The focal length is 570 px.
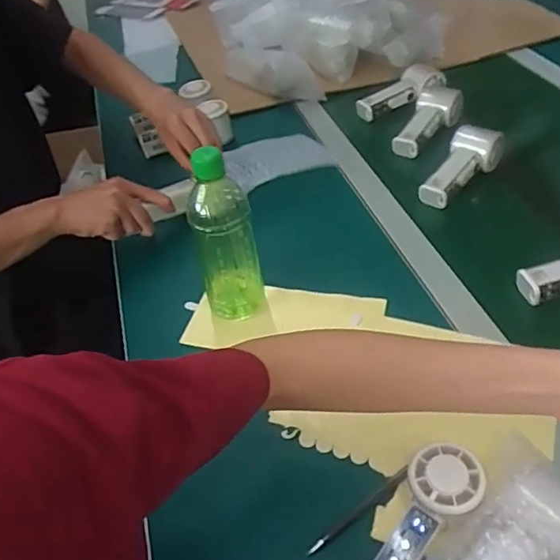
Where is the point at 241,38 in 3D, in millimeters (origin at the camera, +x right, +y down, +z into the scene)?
(-83, -515, 1218)

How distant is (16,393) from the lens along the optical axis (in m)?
0.256

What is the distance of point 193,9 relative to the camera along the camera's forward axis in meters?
1.368

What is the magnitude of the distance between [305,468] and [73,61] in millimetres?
689

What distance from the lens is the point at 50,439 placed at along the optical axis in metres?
0.250

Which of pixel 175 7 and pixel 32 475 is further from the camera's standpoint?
pixel 175 7

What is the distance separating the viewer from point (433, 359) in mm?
400

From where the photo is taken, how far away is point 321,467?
1.699 ft

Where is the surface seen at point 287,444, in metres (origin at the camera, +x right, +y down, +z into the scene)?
(0.007, 0.156, 0.539)

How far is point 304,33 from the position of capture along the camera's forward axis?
1.089 meters

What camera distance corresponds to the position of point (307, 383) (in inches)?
17.12

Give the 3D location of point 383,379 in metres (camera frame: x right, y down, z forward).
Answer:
(0.075, 0.073, 0.416)

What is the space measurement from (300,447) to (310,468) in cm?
2.3

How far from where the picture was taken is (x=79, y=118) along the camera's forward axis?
1431mm

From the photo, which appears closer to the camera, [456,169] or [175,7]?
[456,169]

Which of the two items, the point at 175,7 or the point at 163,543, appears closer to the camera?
the point at 163,543

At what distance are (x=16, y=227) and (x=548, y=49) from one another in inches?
40.48

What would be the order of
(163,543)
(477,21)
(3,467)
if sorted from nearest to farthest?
1. (3,467)
2. (163,543)
3. (477,21)

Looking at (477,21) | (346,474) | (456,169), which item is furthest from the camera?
(477,21)

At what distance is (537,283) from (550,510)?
0.286 metres

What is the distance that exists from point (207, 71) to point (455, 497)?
100.5 centimetres

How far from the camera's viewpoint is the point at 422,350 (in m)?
0.404

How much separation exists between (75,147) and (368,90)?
85.1 cm
